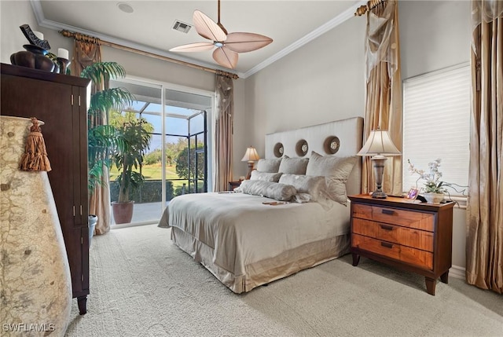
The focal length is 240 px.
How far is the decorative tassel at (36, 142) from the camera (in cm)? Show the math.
Edge pixels: (34, 117), (33, 171)
Real size: about 29.1 cm
Apparent size = sqrt((34 - 33)^2 + (171 - 117)^2) = 54 px
Depth = focal length * real size / apparent size = 240 * 29.1 / 54 = 129.3 cm
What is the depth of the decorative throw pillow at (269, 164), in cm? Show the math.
Edge pixels: (255, 165), (279, 165)
Real size: about 39.4 cm
Apparent size = 279 - 255 = 24 px
Depth = focal length * real size / apparent size = 240 * 39.4 / 24 = 394.0 cm
